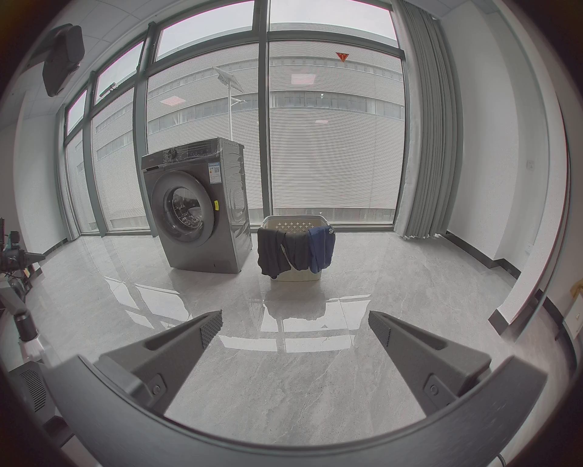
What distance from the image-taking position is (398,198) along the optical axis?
159.5 cm

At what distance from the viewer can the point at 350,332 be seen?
0.621 meters

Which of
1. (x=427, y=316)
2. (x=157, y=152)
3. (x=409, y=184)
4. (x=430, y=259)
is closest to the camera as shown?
(x=427, y=316)

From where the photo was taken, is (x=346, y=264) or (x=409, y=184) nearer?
(x=346, y=264)

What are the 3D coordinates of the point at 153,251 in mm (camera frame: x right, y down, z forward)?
(-1412, 186, 1289)

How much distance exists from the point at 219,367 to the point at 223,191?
820 millimetres

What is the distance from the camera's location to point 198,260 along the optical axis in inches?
38.51

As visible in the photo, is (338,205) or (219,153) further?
(338,205)

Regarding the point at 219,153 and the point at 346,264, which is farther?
the point at 346,264

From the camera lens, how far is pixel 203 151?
0.691 metres

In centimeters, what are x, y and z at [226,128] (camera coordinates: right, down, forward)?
(-62.6, -100.6, 128.4)

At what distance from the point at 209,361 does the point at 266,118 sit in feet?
5.461

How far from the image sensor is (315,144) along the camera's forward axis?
139.1 centimetres

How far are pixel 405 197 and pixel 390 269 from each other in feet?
2.697

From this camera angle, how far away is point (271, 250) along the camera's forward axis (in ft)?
2.640

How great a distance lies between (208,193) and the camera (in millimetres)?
788

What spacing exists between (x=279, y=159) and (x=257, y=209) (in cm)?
56.4

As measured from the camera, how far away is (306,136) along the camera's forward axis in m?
1.358

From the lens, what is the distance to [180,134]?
4.185 feet

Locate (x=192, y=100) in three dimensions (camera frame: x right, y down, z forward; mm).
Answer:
(-1008, -1351, 1136)

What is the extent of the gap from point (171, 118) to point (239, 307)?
1964mm

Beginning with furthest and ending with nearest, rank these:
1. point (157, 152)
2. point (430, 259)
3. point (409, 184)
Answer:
point (409, 184) → point (430, 259) → point (157, 152)

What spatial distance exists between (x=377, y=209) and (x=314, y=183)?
790mm
